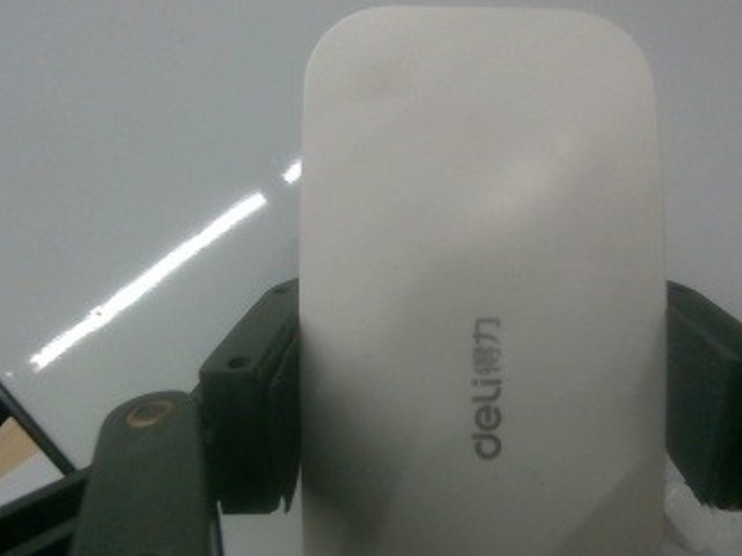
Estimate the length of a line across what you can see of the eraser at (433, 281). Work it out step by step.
True span ≈ 6.2 cm
Opposite edges: (300, 281), (664, 281)
Span in pixels = 664 - 300 = 364 px
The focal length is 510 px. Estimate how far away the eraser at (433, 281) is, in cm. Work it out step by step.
Distance from the camera = focal length · true span / span in pixels = 510 · 6.2 / 364 = 8.7 cm
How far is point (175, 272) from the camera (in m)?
0.140
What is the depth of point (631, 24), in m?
0.179
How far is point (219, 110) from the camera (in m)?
0.145
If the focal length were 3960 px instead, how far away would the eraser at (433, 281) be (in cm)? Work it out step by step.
Distance from the camera = focal length · true span / span in pixels = 3960 · 6.2 / 364 = 67.5 cm
